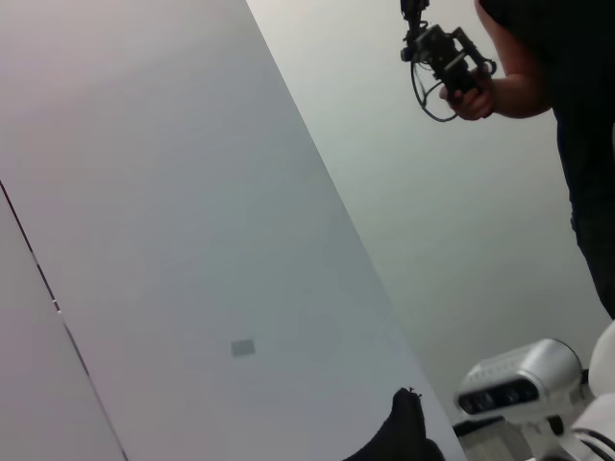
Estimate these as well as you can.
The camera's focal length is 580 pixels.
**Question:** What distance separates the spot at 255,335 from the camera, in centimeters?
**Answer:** Around 80.4 cm

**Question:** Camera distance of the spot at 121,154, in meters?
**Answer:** Around 0.812 m

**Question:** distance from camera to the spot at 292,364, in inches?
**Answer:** Around 31.7 in

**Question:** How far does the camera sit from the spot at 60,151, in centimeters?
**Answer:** Around 80.6 cm

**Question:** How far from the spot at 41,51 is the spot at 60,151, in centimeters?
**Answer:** Around 14.4 cm

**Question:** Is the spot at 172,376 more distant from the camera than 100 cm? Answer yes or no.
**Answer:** No

